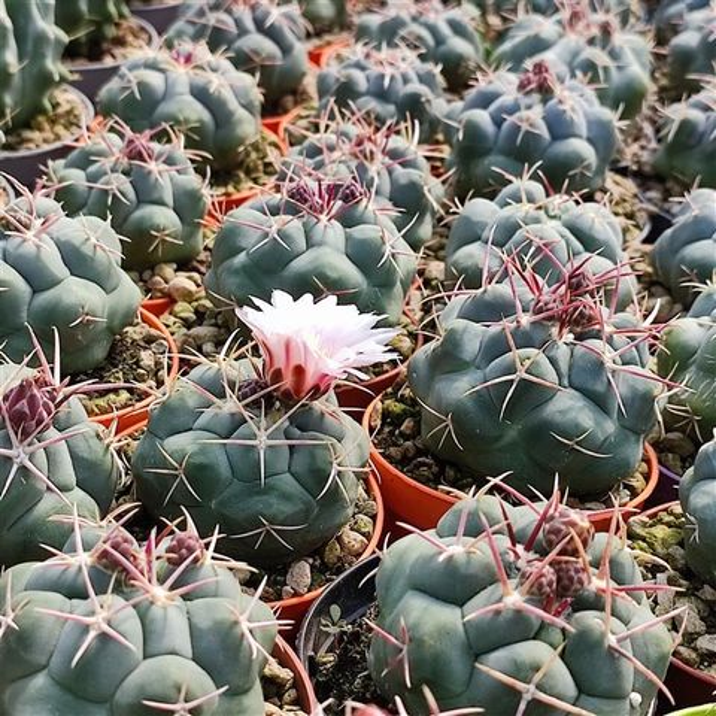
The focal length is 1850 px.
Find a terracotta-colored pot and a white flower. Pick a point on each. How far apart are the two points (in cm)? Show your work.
Terracotta-colored pot: pixel (437, 503), depth ≈ 70.1 cm
White flower: pixel (313, 342), depth ≈ 61.3 cm
Offset in the image plane ≈ 7.5 cm
Depth offset = 70.1 - 61.3 = 8.8 cm
Total distance = √(offset in the image plane² + depth offset²) = √(7.5² + 8.8²) = 11.6 cm
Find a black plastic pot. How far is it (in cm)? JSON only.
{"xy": [342, 597], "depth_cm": 65.0}
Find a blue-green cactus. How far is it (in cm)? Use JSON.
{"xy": [539, 385], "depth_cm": 67.2}
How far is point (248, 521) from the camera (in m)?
0.64
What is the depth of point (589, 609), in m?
0.58
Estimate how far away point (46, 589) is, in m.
0.56
